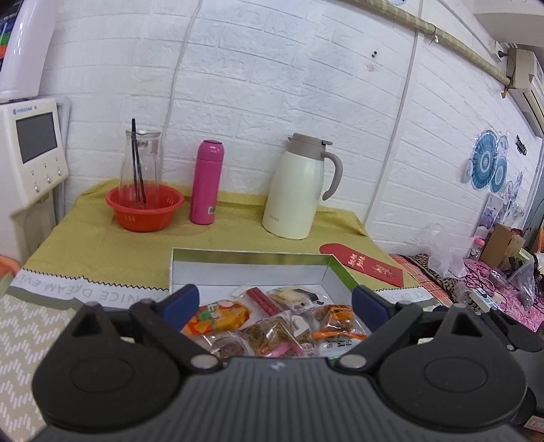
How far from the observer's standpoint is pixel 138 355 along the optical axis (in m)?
0.06

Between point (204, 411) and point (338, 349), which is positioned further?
point (338, 349)

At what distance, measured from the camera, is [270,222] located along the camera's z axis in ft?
2.16

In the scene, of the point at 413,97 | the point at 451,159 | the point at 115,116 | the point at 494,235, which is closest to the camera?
the point at 115,116

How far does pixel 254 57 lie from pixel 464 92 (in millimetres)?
873

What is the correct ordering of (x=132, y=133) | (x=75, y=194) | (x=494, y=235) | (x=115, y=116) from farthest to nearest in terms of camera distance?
(x=494, y=235) → (x=75, y=194) → (x=115, y=116) → (x=132, y=133)

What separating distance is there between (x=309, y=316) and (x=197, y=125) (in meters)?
0.52

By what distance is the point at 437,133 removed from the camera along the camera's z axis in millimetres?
790

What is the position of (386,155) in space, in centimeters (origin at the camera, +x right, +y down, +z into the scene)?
(35.6, -23.5, 77.4)

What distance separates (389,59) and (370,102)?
17.4cm

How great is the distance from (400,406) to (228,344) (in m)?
0.26

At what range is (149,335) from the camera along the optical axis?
7.0 centimetres

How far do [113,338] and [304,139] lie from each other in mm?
586

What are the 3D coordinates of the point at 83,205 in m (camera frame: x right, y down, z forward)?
(-0.501, -0.052, 0.499)

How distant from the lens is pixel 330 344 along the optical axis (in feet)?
0.90

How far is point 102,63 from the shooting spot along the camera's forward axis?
419 millimetres

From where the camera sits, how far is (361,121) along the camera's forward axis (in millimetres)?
699

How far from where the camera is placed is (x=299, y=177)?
1.967ft

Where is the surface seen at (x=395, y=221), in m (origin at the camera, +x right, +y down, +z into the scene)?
(0.443, -0.018, 0.908)

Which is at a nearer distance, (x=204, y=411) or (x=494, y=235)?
(x=204, y=411)

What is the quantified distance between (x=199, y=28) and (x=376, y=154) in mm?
651

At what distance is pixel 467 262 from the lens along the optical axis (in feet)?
3.56

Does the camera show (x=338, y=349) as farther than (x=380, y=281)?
No
